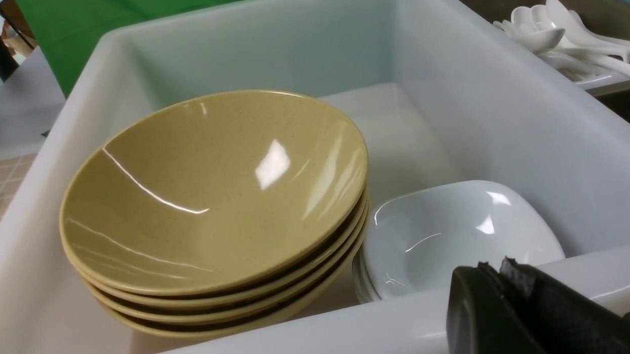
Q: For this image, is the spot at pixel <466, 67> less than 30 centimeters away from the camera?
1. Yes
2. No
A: 2. No
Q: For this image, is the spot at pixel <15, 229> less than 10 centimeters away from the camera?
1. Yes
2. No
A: 2. No
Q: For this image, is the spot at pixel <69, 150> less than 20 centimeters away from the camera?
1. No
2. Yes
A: 1. No
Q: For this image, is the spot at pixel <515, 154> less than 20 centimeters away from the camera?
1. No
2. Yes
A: 1. No
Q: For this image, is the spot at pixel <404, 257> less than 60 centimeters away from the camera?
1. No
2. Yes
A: 2. Yes
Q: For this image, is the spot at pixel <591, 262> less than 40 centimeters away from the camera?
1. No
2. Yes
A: 2. Yes
